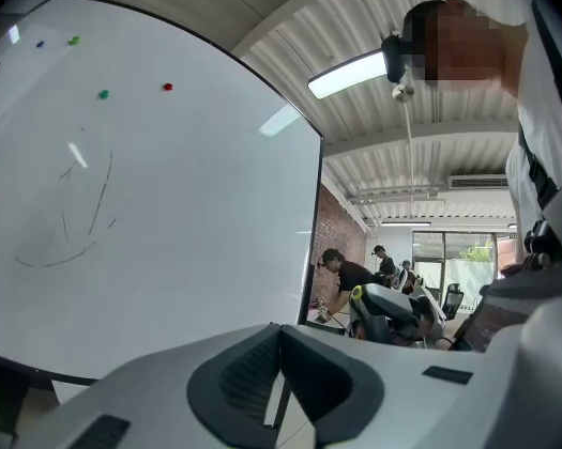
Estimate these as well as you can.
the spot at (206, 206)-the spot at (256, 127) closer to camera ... The spot at (206, 206)
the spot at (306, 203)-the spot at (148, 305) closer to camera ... The spot at (148, 305)
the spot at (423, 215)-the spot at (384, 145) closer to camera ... The spot at (384, 145)
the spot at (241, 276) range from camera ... 37.1 centimetres
